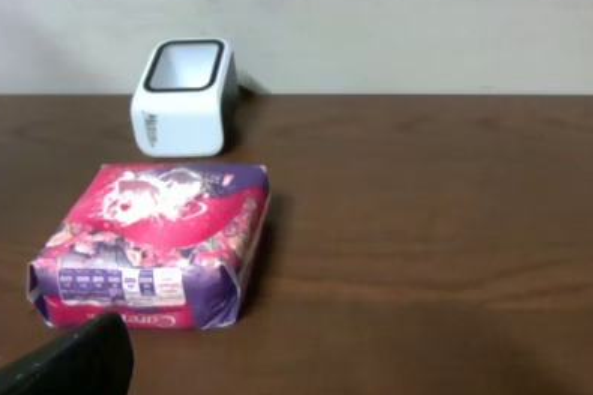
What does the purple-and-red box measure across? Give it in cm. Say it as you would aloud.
Twelve centimetres.
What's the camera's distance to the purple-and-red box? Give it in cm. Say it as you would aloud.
Twenty-eight centimetres.
